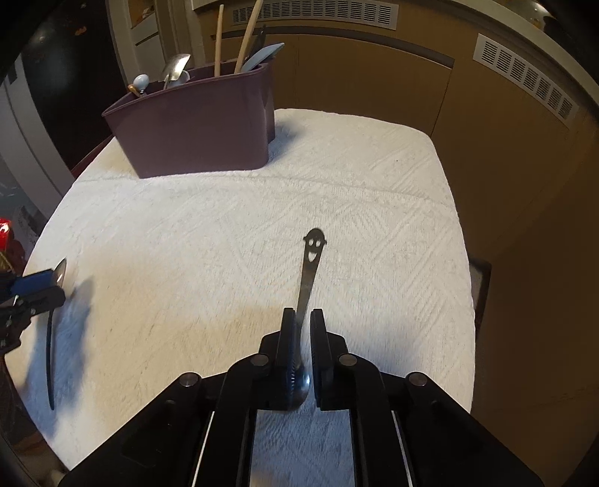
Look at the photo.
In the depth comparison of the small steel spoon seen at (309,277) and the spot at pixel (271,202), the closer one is the small steel spoon seen at (309,277).
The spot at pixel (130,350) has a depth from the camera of 131 millimeters.
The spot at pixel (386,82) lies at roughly 451 millimeters from the camera.
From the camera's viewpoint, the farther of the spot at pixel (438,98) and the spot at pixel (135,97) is the spot at pixel (438,98).
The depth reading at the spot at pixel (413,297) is 154 millimeters.
